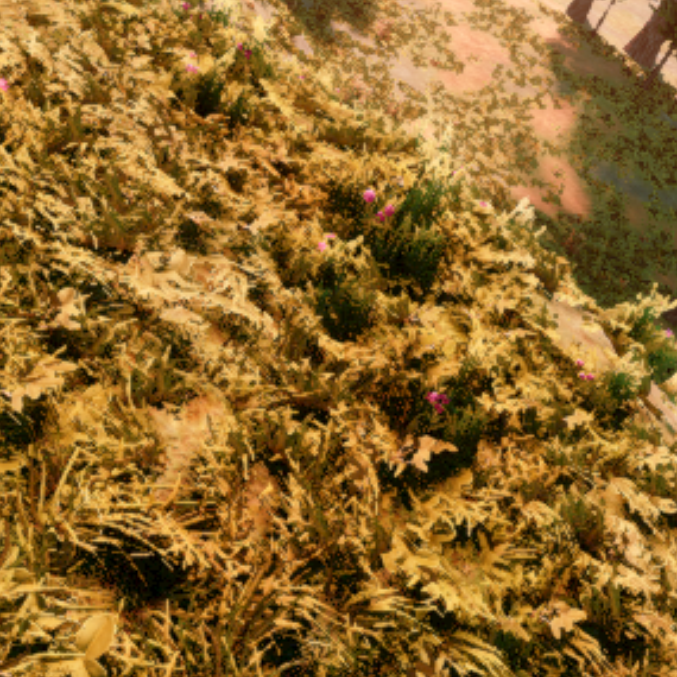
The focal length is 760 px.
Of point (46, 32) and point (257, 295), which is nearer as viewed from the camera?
point (257, 295)

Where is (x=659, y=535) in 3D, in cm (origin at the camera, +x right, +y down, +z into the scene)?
(143, 88, 338)

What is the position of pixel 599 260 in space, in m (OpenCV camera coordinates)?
(8.67, -2.59, 25.33)

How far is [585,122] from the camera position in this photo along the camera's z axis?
29621 millimetres

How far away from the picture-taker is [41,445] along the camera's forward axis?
1808 millimetres

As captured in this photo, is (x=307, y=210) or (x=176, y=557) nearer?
(x=176, y=557)

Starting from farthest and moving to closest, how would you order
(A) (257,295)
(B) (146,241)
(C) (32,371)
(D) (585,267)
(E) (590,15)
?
(E) (590,15) → (D) (585,267) → (A) (257,295) → (B) (146,241) → (C) (32,371)

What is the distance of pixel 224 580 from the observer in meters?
1.89

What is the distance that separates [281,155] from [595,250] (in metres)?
23.9

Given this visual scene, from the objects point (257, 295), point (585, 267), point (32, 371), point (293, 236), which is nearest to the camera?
point (32, 371)

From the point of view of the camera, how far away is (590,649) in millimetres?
2535

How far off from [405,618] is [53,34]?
2.92 metres

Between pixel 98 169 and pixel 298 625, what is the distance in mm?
1790

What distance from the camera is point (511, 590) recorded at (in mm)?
2586

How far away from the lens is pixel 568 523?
2912 mm

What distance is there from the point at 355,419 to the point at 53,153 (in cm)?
141

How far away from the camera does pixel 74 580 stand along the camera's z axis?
5.51 feet

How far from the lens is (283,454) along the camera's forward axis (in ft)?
7.62

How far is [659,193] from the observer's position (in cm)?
2883

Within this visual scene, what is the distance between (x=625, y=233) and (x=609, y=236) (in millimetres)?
755

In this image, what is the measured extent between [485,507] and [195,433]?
1137mm

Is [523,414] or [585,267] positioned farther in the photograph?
[585,267]

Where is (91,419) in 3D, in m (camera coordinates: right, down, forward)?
(-0.64, 0.21, 1.97)
